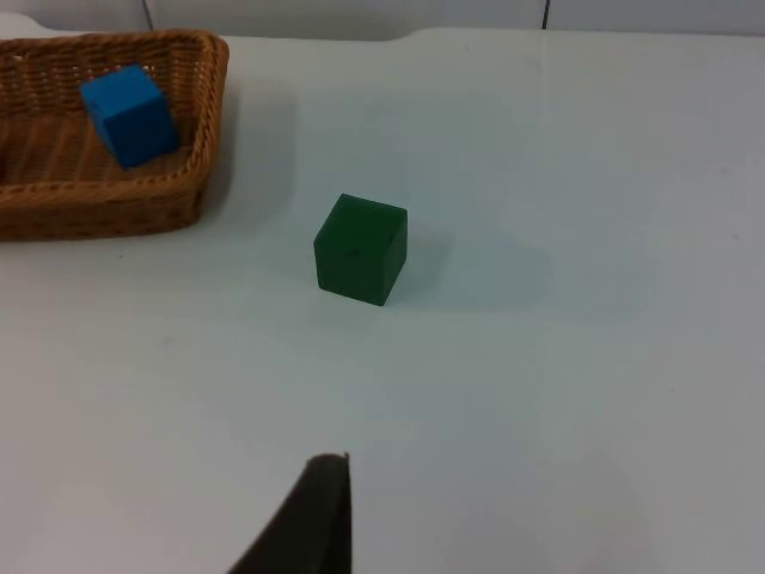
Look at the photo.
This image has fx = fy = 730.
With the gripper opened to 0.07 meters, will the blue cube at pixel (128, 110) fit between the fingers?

yes

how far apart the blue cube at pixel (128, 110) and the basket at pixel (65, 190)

Somewhere around 0.088 meters.

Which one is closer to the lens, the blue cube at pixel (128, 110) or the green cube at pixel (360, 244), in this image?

I'd say the green cube.

